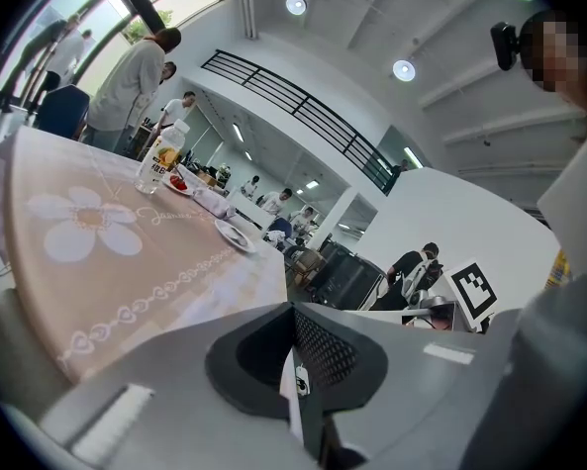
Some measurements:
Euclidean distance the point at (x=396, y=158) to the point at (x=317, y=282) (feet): 12.7
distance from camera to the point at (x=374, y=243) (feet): 9.5
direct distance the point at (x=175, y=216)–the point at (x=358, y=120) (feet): 13.9
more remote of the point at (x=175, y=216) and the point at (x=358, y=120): point at (x=358, y=120)
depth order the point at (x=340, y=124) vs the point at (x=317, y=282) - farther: point at (x=340, y=124)
